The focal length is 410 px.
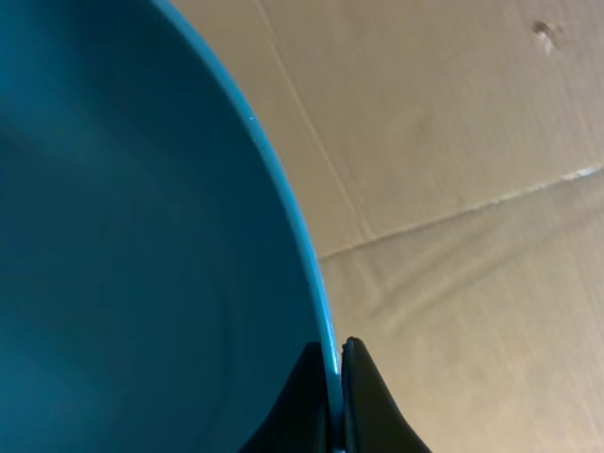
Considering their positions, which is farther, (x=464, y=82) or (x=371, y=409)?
(x=464, y=82)

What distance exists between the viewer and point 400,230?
0.388m

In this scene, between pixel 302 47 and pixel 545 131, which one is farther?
pixel 302 47

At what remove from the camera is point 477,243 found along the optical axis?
366mm

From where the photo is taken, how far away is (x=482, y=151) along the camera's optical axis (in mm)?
332

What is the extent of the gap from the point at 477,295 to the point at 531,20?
0.238 m

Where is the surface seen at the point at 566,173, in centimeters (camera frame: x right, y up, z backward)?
(21.3, 4.3, -31.5)

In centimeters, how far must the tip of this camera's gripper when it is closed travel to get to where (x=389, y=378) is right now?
39.8

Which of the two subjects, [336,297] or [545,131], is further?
[336,297]

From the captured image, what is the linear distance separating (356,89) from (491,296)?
0.230 metres

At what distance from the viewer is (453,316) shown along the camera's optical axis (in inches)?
15.80

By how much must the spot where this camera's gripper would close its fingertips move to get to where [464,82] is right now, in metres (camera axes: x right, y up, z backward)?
(0.125, 0.149, -0.222)

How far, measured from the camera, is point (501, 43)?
298 mm

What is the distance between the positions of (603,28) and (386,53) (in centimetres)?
15.3

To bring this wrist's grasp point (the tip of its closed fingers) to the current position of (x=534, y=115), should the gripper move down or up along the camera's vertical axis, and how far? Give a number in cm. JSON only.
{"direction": "up", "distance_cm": 12.2}

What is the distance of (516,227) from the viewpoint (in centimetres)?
34.7

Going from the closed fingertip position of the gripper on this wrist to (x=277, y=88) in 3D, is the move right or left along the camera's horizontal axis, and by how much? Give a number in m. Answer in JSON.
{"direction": "left", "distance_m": 0.027}

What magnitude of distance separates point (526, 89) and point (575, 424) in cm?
33.6

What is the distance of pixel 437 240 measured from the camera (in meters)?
0.379

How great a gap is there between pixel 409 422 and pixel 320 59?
0.404 m

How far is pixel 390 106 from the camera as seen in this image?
345 millimetres

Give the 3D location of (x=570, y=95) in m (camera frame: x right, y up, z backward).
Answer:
(0.202, 0.099, -0.294)

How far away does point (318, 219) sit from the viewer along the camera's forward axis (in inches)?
16.33

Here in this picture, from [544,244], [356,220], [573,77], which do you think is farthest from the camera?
[356,220]

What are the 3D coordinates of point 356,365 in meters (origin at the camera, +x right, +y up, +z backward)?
(0.011, -0.027, -0.079)

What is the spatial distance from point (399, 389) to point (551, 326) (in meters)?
0.177

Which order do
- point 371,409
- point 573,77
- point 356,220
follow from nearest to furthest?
point 371,409 → point 573,77 → point 356,220
